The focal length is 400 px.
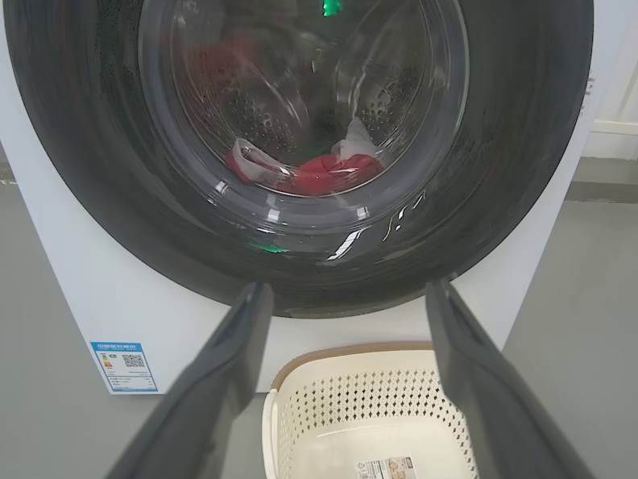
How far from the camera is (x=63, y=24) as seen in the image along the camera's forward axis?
31.7cm

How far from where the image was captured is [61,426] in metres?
0.627

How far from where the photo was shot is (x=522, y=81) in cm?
32.6

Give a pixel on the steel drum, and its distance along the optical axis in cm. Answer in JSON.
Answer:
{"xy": [250, 113], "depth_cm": 48.1}

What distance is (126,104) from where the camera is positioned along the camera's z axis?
37.7cm

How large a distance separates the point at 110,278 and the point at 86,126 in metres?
0.210

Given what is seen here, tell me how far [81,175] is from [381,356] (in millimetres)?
428

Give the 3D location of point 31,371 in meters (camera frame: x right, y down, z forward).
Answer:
(-0.504, 0.231, 0.713)

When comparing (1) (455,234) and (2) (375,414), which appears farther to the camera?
(2) (375,414)

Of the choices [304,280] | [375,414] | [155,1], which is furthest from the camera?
[375,414]

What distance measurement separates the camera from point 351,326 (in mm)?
552

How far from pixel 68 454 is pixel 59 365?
0.185 meters

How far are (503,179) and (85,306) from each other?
53.7 centimetres

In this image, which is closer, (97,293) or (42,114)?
(42,114)

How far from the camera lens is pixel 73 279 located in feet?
1.668

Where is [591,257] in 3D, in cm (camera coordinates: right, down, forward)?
(70.8, 4.9, 96.7)

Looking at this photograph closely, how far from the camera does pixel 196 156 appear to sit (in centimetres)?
45.5

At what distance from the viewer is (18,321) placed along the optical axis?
0.812 m
